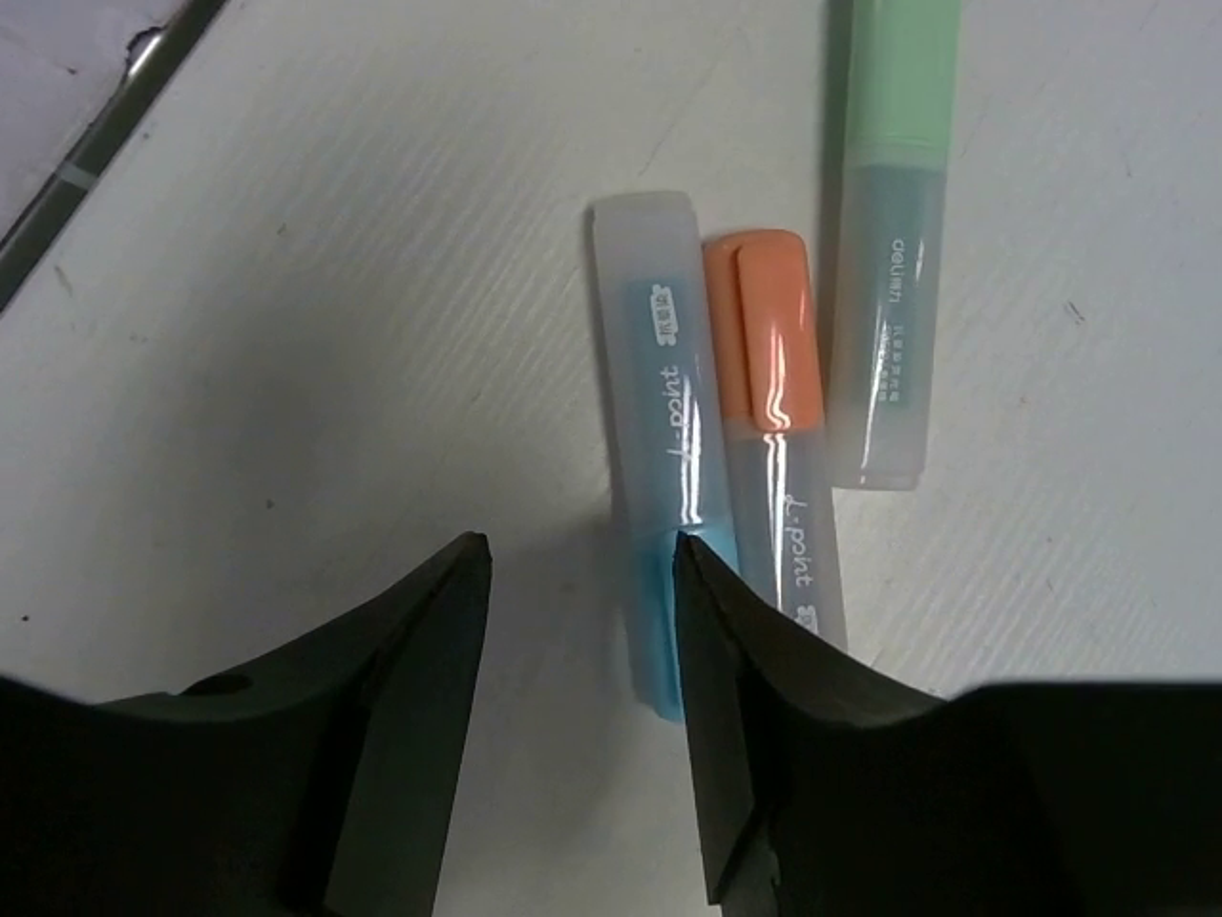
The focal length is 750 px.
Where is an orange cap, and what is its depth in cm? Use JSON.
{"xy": [760, 304], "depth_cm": 16.1}
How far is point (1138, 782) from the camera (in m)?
0.031
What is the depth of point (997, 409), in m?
0.186
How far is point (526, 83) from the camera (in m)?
0.168
